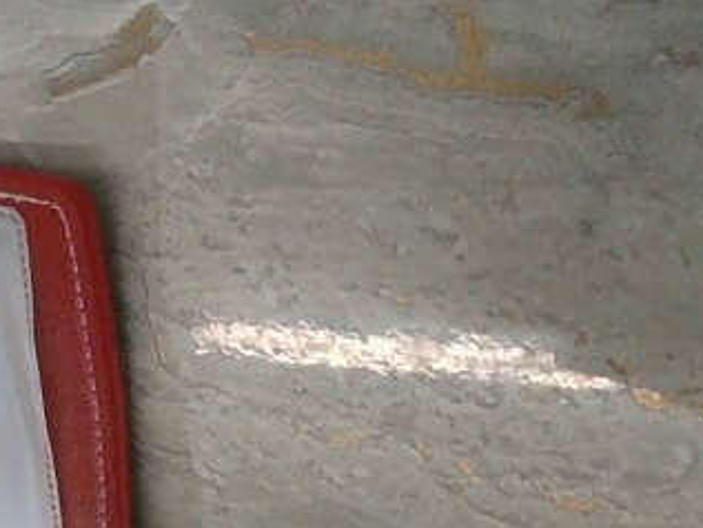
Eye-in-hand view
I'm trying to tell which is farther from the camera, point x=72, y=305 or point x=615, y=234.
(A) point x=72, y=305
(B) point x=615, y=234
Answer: (A)
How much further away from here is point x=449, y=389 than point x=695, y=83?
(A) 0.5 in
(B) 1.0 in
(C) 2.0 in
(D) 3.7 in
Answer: (B)
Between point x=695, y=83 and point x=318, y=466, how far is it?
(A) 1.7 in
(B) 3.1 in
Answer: (B)
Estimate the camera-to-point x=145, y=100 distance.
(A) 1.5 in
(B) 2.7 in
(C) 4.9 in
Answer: (C)
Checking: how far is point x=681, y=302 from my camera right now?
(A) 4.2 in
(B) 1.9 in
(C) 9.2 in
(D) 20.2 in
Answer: (A)
